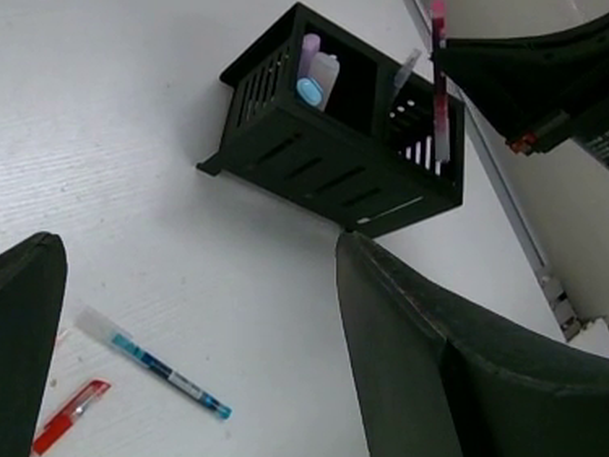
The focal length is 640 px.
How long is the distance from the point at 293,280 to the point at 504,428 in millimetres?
516

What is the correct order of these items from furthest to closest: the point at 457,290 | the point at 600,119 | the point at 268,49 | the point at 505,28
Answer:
1. the point at 505,28
2. the point at 457,290
3. the point at 268,49
4. the point at 600,119

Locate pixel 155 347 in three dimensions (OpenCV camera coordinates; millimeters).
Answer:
(-115, 91, 485)

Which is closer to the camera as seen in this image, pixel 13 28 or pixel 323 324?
pixel 13 28

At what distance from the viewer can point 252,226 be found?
569 millimetres

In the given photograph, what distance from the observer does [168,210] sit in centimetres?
52.2

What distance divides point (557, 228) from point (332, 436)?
440 mm

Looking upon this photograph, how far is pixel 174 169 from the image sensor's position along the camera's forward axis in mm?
536

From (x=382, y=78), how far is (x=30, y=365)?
1.470ft

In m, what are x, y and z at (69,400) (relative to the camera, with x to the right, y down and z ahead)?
(-0.164, 0.120, 0.436)

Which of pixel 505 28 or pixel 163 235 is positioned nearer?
pixel 163 235

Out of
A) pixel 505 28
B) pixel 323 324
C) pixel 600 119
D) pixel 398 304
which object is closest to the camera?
pixel 398 304

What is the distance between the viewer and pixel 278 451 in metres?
0.53

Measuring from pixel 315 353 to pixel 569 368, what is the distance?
0.51 metres

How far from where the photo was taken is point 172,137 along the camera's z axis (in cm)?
54.4

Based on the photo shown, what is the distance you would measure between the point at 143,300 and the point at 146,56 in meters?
0.22

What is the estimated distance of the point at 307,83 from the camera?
1.541 feet

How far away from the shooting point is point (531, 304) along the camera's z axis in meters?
0.78

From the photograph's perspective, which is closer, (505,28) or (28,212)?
(28,212)

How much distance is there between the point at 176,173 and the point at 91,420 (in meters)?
0.21

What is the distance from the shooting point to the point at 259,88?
0.53m

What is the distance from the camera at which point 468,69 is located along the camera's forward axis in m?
0.47

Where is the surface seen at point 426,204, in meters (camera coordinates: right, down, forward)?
(0.100, -0.021, 0.545)
